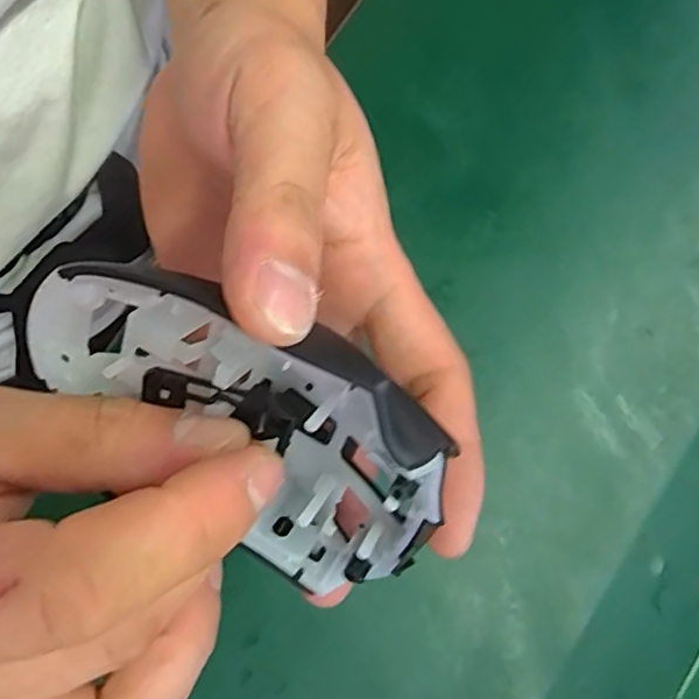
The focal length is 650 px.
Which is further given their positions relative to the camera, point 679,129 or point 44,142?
point 679,129

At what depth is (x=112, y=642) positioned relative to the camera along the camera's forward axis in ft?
0.453

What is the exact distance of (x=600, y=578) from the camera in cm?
28.9

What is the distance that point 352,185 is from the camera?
0.180m

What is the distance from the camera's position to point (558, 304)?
31.2 centimetres

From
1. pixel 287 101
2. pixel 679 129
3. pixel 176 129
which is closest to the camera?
pixel 287 101

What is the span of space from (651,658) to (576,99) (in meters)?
0.264

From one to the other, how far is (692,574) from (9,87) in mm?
355

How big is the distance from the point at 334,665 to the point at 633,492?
0.505 ft

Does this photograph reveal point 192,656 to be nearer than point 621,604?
Yes

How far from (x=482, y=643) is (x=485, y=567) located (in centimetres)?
3.2

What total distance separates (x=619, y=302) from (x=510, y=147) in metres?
0.093

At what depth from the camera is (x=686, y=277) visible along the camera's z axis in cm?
31.1

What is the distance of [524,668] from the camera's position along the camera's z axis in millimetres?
285

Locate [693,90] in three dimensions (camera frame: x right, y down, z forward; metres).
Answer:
(0.174, -0.131, 0.328)

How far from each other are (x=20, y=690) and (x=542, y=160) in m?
0.297

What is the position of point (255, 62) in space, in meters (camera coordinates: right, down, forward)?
(-0.023, -0.069, 0.158)

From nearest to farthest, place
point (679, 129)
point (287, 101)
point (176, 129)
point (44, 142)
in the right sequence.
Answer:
point (287, 101)
point (176, 129)
point (44, 142)
point (679, 129)

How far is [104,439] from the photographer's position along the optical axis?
0.515 ft

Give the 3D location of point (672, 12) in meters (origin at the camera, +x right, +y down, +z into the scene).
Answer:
(0.168, -0.176, 0.338)

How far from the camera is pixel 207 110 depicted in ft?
0.545

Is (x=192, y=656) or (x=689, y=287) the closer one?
(x=192, y=656)

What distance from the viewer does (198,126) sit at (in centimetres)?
17.1
